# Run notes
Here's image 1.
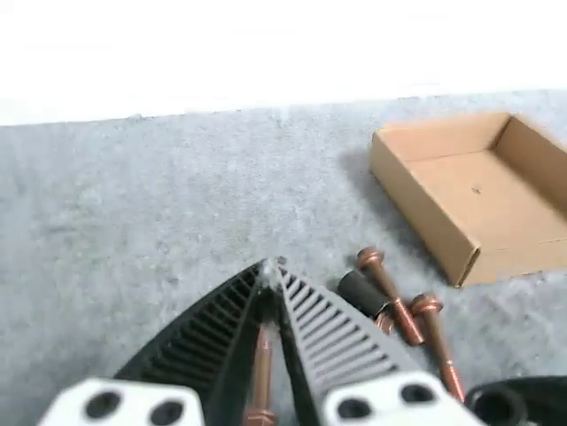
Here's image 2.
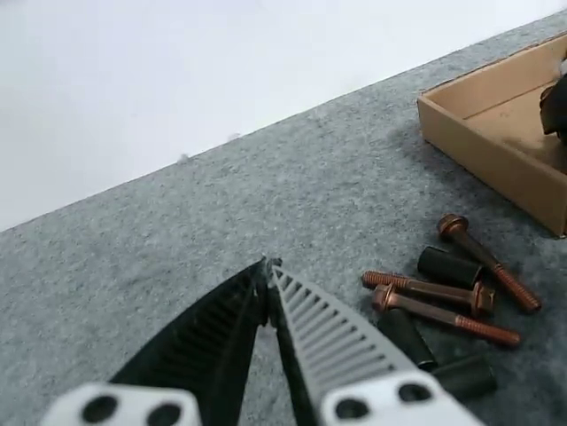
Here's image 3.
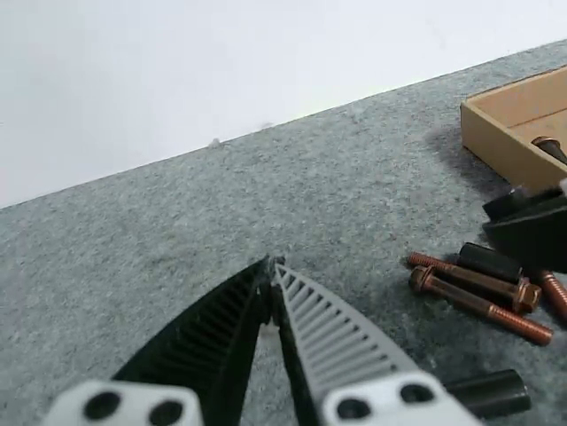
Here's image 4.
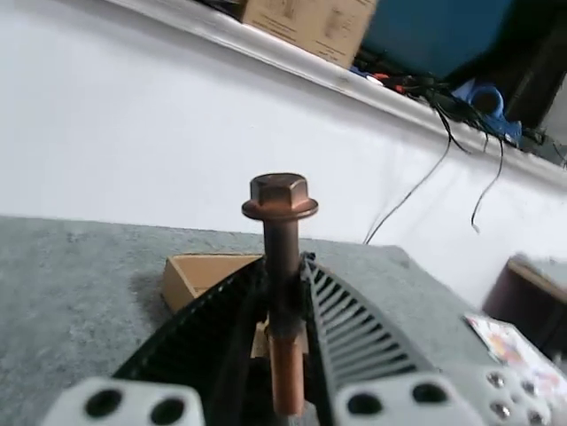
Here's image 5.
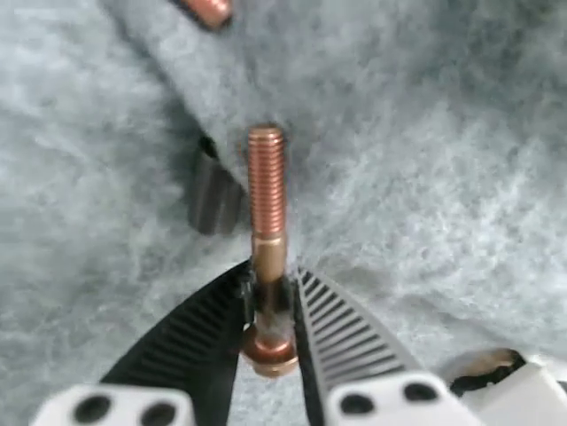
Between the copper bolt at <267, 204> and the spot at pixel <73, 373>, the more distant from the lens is the spot at pixel <73, 373>.
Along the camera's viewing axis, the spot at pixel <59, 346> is 180 millimetres out.
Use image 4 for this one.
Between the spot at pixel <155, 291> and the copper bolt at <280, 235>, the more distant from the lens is the spot at pixel <155, 291>.
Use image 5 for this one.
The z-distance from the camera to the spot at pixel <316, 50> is 122 millimetres.
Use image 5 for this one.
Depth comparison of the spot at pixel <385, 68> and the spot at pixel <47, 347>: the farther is the spot at pixel <47, 347>.
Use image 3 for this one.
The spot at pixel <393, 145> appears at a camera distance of 356 millimetres.
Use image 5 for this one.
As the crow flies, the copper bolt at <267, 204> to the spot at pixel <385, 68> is 59 millimetres.
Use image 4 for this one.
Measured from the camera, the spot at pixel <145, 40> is 416 millimetres away.
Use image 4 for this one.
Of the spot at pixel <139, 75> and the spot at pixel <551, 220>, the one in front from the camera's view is the spot at pixel <139, 75>.
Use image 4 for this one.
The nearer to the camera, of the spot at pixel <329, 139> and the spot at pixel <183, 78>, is the spot at pixel <183, 78>.
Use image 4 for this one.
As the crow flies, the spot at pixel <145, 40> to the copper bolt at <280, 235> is 387 millimetres.
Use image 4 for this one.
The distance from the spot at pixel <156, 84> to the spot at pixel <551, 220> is 1103 millimetres.
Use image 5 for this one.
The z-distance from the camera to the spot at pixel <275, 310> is 126 millimetres.
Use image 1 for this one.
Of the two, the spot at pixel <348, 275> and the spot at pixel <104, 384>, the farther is the spot at pixel <348, 275>.
